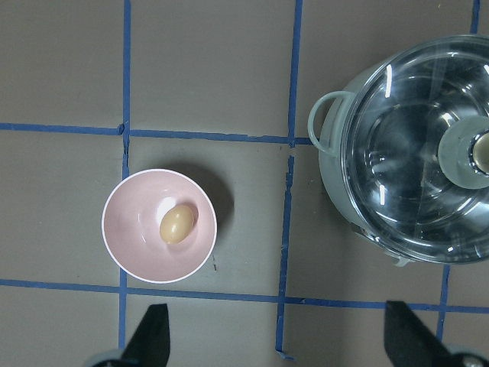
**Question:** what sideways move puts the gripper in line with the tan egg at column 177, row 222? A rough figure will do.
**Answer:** left 4 inches

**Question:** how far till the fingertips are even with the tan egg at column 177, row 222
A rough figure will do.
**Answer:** 13 inches

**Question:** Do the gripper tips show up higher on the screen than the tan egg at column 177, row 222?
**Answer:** no

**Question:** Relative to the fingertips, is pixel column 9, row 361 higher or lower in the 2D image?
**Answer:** lower

